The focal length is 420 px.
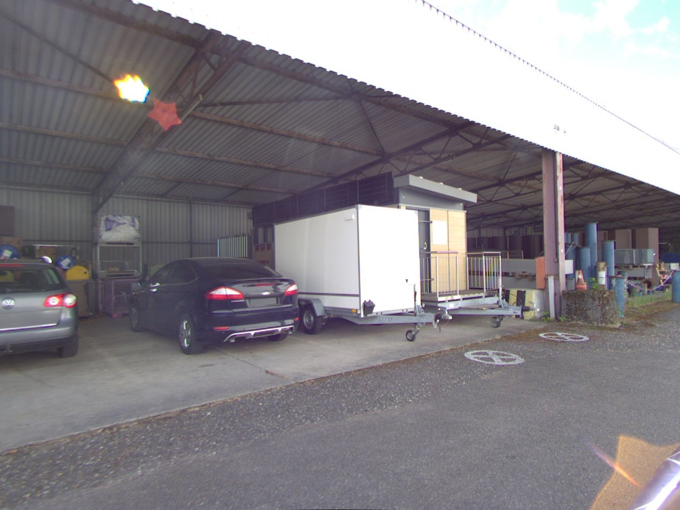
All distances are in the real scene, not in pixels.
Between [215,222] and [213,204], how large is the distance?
798 millimetres

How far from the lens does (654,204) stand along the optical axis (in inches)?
1225

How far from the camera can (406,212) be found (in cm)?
817

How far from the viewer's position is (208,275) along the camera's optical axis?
6.54m

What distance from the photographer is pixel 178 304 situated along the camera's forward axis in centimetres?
678

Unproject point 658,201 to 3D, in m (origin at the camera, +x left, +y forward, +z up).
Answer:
(-22.37, 29.61, 3.64)

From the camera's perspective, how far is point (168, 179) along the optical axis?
15924 millimetres

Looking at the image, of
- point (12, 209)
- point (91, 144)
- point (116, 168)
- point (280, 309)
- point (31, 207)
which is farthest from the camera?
point (31, 207)

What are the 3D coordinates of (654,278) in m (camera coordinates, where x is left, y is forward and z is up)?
(-13.19, 17.71, -0.93)

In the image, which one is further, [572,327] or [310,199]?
[310,199]

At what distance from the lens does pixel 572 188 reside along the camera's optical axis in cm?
2325

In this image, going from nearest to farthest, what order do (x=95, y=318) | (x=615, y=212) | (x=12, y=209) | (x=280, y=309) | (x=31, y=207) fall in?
(x=280, y=309), (x=95, y=318), (x=12, y=209), (x=31, y=207), (x=615, y=212)

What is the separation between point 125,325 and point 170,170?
6952mm

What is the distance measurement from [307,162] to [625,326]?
10592mm

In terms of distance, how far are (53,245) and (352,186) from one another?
420 inches

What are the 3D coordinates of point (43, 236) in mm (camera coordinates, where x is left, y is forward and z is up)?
(10821, 15368, 648)

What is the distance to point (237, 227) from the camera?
20.1 metres

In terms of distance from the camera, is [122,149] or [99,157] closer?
[122,149]

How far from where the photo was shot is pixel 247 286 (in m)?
6.29

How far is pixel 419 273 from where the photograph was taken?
8260 mm

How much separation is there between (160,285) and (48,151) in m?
7.72

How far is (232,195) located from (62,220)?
660cm

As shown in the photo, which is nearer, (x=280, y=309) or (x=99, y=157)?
(x=280, y=309)
